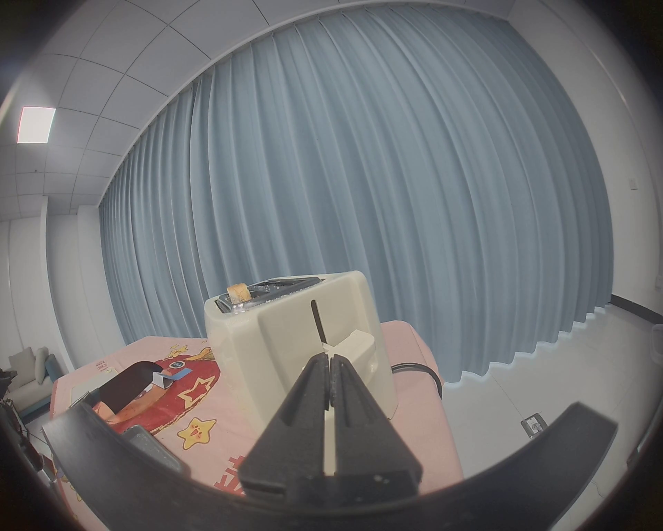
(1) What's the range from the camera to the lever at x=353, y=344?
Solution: It's about 11.1 cm away.
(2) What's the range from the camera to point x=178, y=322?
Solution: It's about 118.2 cm away.
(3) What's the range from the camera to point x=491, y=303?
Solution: It's about 69.9 cm away.
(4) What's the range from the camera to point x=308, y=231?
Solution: It's about 84.6 cm away.
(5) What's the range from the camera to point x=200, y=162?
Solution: It's about 95.8 cm away.
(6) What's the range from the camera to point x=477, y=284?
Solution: It's about 72.6 cm away.
